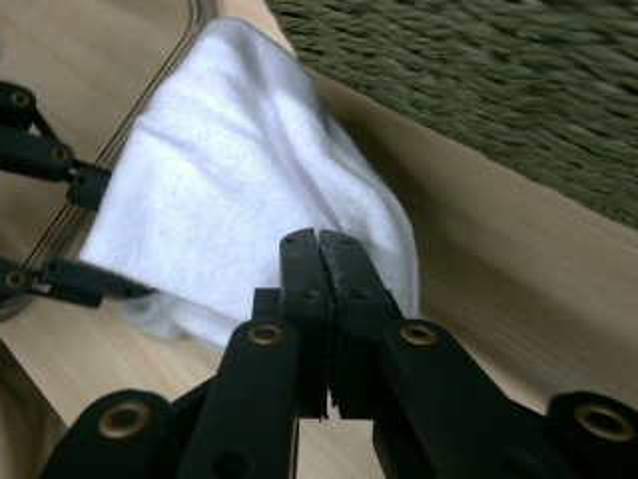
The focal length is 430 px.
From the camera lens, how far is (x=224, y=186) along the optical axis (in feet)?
0.36

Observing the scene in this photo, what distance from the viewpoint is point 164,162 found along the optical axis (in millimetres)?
113

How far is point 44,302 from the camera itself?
7.75 inches

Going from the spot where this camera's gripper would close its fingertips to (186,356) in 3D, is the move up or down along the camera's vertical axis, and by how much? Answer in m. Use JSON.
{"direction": "down", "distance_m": 0.042}

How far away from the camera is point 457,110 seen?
0.461 ft

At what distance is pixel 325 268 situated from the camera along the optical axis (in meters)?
0.09

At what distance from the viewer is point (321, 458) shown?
0.15 m

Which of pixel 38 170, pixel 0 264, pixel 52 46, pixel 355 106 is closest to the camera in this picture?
pixel 0 264

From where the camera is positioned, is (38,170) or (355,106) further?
(355,106)

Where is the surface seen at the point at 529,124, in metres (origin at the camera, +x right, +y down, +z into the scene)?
(0.057, -0.031, 0.124)

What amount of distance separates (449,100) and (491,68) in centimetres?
2.8

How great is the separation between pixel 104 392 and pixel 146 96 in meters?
0.14

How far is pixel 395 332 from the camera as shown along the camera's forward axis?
71 mm

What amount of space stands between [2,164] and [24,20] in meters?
0.16

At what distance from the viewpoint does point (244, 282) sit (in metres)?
0.11

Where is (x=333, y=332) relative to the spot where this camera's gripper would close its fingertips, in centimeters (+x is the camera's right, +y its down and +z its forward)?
(0.4, 1.0, -3.5)

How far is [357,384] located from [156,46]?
0.20 metres

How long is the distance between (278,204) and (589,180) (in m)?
0.09

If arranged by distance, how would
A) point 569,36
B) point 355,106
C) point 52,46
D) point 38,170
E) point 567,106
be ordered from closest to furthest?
1. point 569,36
2. point 567,106
3. point 38,170
4. point 355,106
5. point 52,46

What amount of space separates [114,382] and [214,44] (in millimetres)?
144

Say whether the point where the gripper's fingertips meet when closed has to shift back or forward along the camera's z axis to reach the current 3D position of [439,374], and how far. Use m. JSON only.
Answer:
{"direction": "back", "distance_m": 0.051}

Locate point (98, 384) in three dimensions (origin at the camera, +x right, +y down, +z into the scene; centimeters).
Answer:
(-9.7, 6.4, 18.1)

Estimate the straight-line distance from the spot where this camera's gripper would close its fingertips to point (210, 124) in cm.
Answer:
4.6

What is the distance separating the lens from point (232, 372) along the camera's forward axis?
0.195 feet

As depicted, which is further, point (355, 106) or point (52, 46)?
point (52, 46)

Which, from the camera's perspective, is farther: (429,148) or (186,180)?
(429,148)

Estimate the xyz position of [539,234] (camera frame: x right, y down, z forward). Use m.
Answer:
(0.073, -0.002, 0.152)
